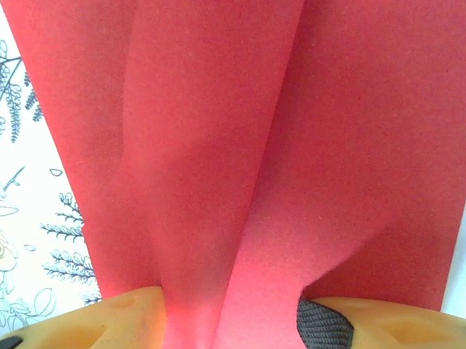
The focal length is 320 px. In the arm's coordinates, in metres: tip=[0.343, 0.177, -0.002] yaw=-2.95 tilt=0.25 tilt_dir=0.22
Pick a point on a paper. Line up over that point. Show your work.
Paper: at (248, 130)
Spot straight below the gripper: (246, 299)
Error right in the picture ~ 0.002 m
Error up in the picture ~ 0.053 m
Picture right, in the arm's axes = (cos(yaw), sin(yaw)) = (cos(-2.95), sin(-2.95)) = (-0.982, -0.190)
Picture up, in the arm's axes = (-sin(yaw), cos(yaw)) = (0.190, -0.982)
Move = error right * picture right + error up * picture up = 0.002 * (-0.982, -0.190) + 0.053 * (0.190, -0.982) = (0.008, -0.052) m
New position = tip + move = (0.343, 0.177) + (0.008, -0.052) = (0.351, 0.125) m
Length of the move = sqrt(0.008**2 + (-0.052)**2) = 0.053 m
Lined up before the move (within 0.02 m)? 0.053 >= 0.02, so no
